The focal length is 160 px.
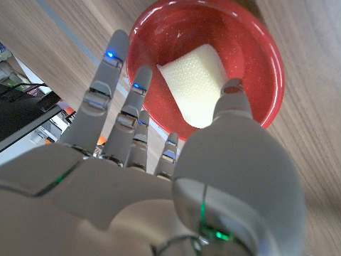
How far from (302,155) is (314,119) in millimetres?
62

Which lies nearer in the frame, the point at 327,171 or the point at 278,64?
the point at 278,64

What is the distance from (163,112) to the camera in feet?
0.744

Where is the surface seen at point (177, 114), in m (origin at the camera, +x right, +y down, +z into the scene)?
(0.010, -0.018, 0.230)

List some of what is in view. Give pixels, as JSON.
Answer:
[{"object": "red bowl", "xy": [262, 64]}, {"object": "sponge", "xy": [197, 84]}]

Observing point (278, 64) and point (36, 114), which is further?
point (36, 114)

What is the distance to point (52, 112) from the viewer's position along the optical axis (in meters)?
0.587

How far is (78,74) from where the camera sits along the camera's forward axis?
0.328 meters

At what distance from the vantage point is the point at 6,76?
837 mm

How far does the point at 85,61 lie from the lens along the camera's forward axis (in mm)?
291

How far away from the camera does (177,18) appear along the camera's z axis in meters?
0.154

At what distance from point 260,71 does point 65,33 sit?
0.302 meters

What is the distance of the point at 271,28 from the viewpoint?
0.147 metres

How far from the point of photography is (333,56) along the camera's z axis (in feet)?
0.464

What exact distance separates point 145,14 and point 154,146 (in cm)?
29.5

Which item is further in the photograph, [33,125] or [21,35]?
[33,125]

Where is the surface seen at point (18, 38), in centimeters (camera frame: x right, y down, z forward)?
(-33.5, -18.0, 33.8)

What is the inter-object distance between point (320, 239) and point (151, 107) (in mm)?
446
